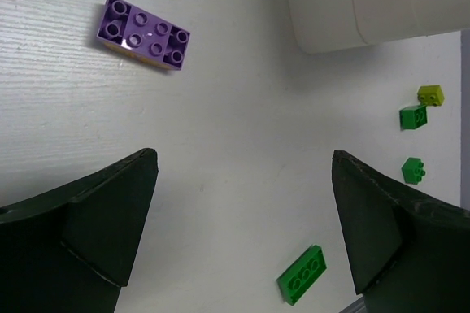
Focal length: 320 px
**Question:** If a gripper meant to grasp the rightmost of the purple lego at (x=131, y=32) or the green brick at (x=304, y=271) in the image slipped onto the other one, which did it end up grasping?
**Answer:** The purple lego

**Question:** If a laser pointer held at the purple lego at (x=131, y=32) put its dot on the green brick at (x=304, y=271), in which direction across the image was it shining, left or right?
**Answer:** Right

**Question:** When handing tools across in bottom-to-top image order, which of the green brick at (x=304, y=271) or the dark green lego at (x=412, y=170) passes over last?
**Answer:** The dark green lego

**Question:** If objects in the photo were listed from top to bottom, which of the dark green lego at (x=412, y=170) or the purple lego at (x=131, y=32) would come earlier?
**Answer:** The purple lego

